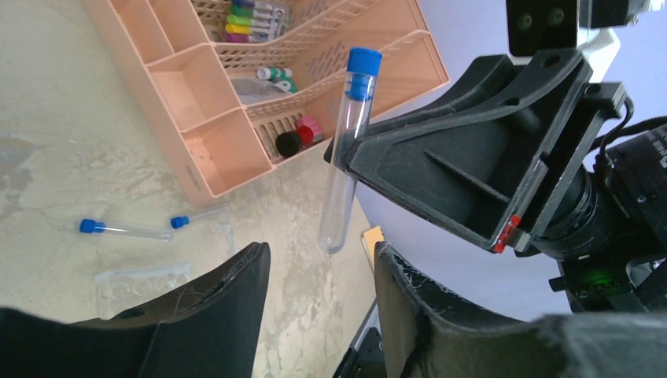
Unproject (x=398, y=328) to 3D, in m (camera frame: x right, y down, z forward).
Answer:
(0.015, 0.035, 0.087)

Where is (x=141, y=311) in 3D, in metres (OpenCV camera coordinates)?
(-0.043, 0.026, 0.073)

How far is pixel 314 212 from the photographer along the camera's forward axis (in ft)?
1.98

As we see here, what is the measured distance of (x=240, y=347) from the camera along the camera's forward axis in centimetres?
9.8

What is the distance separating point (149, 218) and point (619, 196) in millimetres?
406

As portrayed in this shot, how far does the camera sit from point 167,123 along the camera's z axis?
37.6 centimetres

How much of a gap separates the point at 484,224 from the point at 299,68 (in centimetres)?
54.7

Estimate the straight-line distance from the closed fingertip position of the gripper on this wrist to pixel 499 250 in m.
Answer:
0.09

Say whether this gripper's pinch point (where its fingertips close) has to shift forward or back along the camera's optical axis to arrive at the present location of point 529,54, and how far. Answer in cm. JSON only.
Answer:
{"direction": "forward", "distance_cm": 5.3}

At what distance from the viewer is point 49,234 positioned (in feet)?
0.94

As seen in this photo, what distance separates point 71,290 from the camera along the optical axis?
0.945 ft

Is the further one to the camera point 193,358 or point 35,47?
point 35,47

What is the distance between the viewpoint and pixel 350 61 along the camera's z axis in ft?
0.42

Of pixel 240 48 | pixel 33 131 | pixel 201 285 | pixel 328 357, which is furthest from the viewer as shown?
pixel 328 357

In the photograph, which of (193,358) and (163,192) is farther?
(163,192)

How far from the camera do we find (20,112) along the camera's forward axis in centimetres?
29.7

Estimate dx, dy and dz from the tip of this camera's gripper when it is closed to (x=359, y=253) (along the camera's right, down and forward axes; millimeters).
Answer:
(51, 98, 536)

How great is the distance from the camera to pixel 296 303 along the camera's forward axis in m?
0.50

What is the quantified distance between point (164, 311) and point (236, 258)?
4.5cm

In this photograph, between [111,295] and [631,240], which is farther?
[111,295]

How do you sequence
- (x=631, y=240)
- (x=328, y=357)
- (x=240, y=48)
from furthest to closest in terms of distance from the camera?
(x=328, y=357) → (x=240, y=48) → (x=631, y=240)

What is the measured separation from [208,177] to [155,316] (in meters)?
0.39

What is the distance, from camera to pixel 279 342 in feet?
1.48

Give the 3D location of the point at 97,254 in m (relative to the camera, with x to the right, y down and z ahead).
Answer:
(-0.224, 0.058, 0.312)

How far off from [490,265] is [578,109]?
1.940 ft

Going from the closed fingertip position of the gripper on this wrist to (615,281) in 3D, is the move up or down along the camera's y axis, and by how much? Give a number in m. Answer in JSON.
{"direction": "down", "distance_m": 0.033}

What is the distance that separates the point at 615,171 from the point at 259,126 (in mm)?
463
